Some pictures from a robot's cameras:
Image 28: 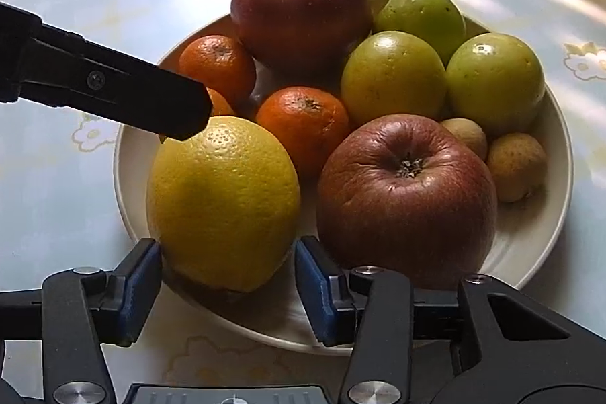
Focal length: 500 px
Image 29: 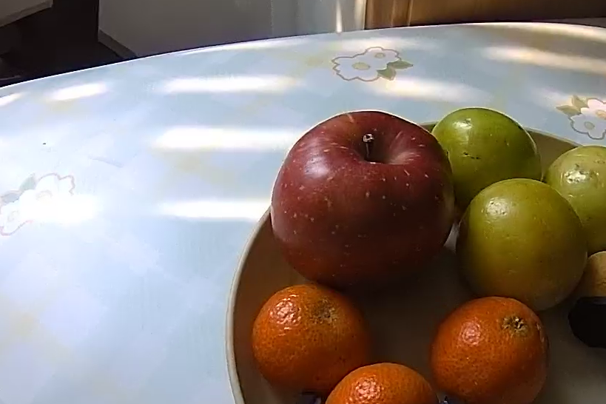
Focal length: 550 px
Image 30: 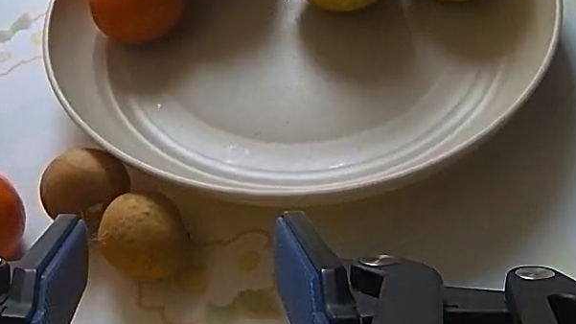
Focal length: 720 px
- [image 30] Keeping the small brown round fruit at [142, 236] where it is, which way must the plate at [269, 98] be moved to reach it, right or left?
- Left
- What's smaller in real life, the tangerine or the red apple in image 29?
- The tangerine
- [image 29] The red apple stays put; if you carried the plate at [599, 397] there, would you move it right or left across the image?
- Left
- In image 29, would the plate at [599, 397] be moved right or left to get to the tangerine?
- Left
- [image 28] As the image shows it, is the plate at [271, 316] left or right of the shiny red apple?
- Left
